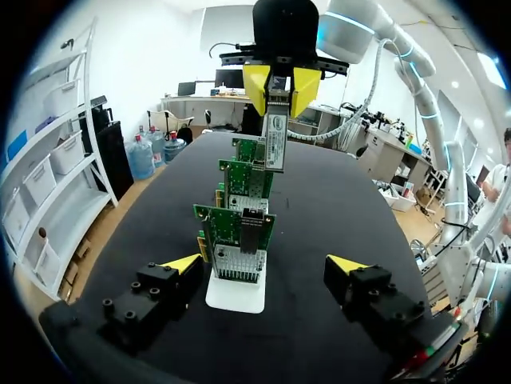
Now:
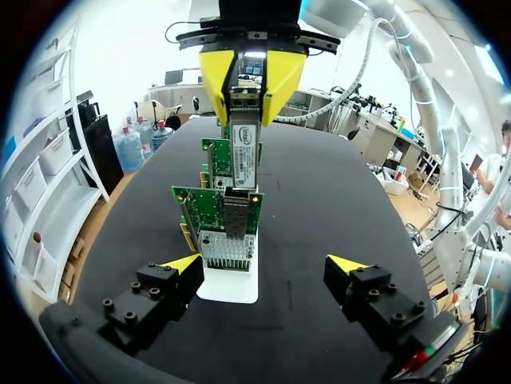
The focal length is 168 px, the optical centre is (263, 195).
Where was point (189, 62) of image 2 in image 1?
[204, 74]
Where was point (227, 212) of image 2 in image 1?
[242, 229]
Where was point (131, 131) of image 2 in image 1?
[143, 140]
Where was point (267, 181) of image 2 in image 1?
[277, 200]
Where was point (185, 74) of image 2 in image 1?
[198, 87]
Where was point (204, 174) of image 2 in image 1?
[219, 191]
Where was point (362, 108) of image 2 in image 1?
[370, 124]
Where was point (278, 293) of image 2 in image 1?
[283, 304]
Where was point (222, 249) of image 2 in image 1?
[234, 261]
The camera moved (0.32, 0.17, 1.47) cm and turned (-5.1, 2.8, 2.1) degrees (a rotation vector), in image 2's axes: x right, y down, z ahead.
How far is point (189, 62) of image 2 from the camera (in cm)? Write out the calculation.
Match in image 1: (204, 74)
Lens distortion: too large to triangulate
Depth by eye: about 203.4 cm
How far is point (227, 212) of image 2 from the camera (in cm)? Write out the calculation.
Match in image 1: (242, 229)
Lens distortion: small
Without the rotation = (242, 229) rotated by (5.1, -2.8, -2.1) degrees = (235, 215)
Parallax in x = 235 - 227 = 8 px, too small to triangulate
Depth by eye: about 10.6 cm
